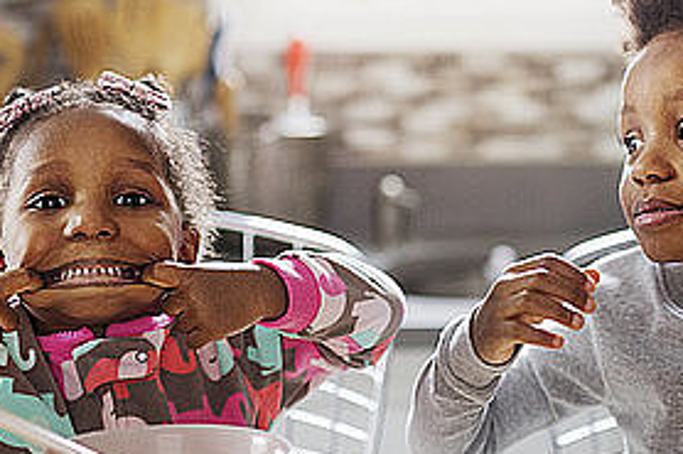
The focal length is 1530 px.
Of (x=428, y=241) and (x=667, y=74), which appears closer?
(x=667, y=74)

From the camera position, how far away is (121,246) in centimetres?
121

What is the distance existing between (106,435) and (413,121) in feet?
4.95

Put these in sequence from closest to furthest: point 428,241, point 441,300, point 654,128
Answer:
point 654,128 < point 441,300 < point 428,241

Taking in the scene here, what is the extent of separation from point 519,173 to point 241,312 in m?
1.18

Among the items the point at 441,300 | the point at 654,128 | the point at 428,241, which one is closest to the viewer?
the point at 654,128

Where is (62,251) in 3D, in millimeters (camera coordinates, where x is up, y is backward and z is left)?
(-19, -1195, 216)

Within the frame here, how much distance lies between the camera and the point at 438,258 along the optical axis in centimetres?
224

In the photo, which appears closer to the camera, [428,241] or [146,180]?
[146,180]

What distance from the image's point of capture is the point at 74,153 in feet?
4.03

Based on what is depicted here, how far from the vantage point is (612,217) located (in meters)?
2.33

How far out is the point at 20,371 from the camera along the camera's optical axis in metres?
1.25

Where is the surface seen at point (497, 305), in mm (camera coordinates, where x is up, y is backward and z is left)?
(-58, -1119, -114)

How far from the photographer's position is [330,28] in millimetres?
2373

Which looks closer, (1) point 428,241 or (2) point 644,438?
(2) point 644,438

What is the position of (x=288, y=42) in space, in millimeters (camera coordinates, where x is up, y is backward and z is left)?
(285, -2359, 82)

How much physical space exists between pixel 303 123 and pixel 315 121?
0.10 ft

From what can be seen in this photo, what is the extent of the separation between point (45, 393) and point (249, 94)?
3.88 ft

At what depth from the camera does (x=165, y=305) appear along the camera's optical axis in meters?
1.23

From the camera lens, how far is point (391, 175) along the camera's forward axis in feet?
7.74

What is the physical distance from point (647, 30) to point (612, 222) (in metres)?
1.11

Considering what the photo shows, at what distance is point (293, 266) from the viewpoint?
4.30 ft

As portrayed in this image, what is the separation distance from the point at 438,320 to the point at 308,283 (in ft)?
1.76
